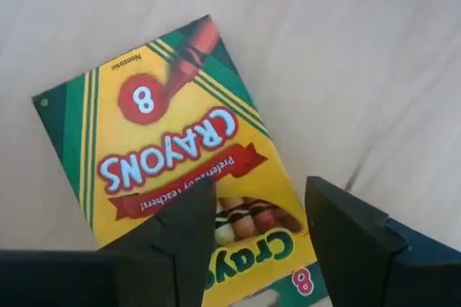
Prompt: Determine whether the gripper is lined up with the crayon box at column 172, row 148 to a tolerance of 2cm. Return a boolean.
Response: false

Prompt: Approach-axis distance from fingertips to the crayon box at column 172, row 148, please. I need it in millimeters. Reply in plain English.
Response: The fingertips would come level with the crayon box at column 172, row 148 after a forward move of 5mm.

